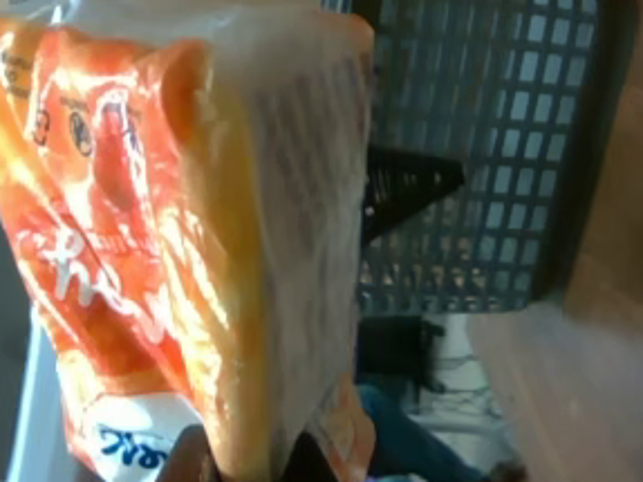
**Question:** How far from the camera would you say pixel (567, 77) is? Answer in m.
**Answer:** 0.683 metres

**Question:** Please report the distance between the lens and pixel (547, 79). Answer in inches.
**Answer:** 26.8 inches

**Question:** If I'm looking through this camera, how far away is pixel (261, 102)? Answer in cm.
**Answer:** 6.9 centimetres

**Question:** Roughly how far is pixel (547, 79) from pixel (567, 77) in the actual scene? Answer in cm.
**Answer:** 2.0 centimetres

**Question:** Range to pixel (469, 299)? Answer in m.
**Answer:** 0.758 metres

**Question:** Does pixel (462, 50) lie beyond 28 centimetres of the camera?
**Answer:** Yes

